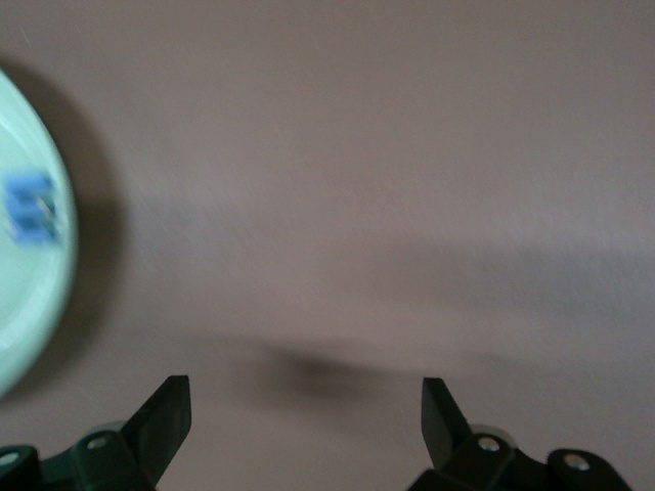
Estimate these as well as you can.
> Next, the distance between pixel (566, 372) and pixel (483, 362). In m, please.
The distance is about 0.041 m.
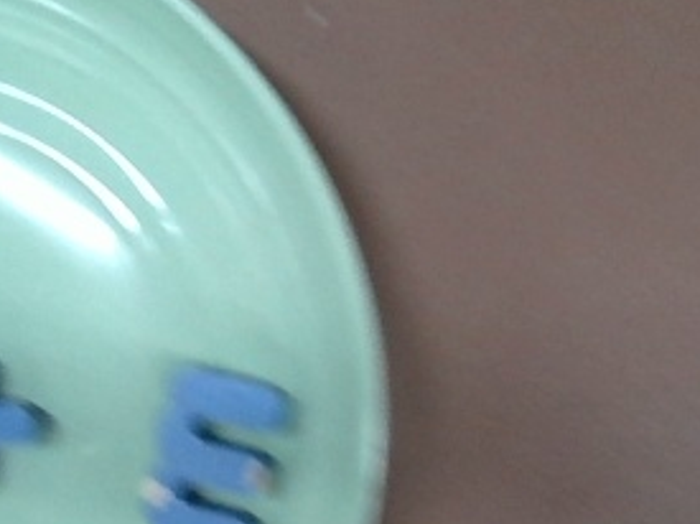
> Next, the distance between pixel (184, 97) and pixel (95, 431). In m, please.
The distance is about 0.071 m.
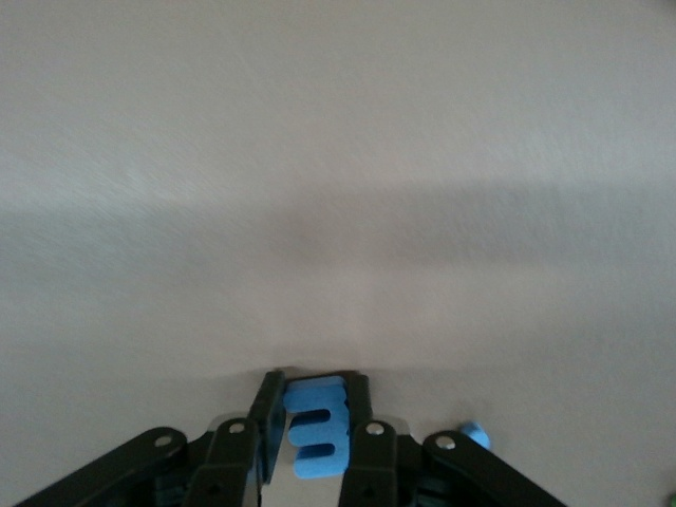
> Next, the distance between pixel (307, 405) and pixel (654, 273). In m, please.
The distance is about 0.141 m.
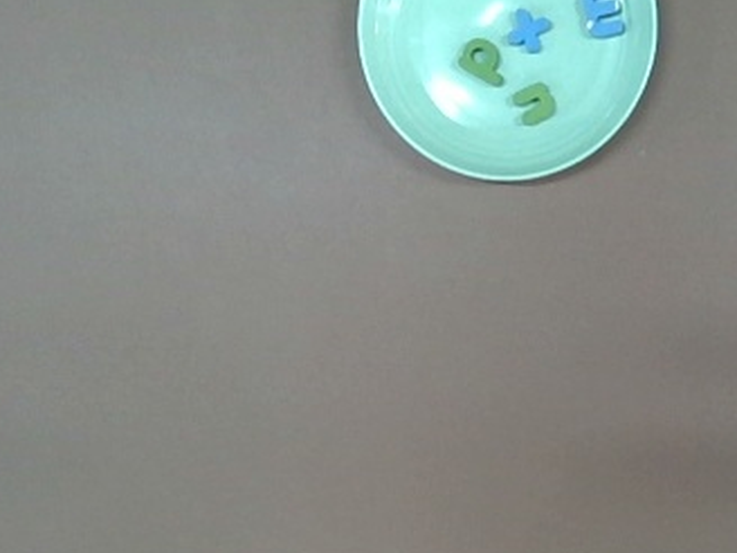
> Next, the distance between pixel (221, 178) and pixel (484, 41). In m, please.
The distance is about 0.210 m.
